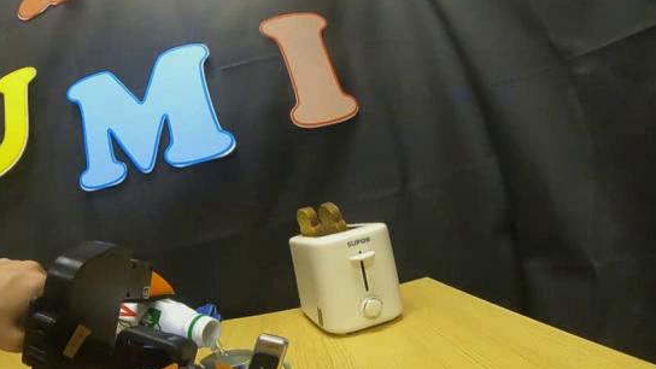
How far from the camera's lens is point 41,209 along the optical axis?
67.9cm

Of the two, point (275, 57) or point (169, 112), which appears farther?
point (275, 57)

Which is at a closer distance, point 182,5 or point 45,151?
point 45,151

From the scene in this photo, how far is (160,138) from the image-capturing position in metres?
0.759

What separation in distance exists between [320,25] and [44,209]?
2.728ft

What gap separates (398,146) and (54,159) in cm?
78.2

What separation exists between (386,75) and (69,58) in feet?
2.611

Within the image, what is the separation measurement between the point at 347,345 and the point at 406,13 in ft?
2.816

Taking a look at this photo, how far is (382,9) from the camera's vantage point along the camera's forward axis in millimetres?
903

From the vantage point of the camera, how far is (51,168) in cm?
69.7

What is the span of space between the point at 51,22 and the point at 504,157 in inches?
49.26

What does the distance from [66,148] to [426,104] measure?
0.833m

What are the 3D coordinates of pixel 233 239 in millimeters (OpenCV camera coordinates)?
(-191, 128, 764)

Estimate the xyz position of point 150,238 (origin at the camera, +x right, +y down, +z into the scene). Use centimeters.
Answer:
(-36.2, 12.7, 72.4)

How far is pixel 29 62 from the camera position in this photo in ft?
2.468

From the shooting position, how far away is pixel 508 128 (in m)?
0.807

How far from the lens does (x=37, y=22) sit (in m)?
0.798

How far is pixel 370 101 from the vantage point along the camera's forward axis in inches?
34.37

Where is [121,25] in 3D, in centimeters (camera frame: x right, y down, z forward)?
(-49.7, -48.8, 82.1)

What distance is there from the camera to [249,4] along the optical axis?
88.3 cm

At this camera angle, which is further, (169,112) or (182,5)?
(182,5)
